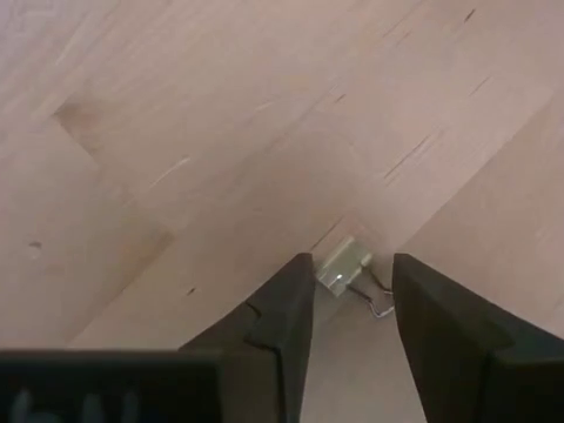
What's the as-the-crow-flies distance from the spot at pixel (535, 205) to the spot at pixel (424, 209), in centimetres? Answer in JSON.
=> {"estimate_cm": 2.9}
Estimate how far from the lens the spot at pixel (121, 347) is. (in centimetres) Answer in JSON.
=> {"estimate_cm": 9.9}
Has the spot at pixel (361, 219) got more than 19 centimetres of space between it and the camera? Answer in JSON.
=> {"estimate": false}
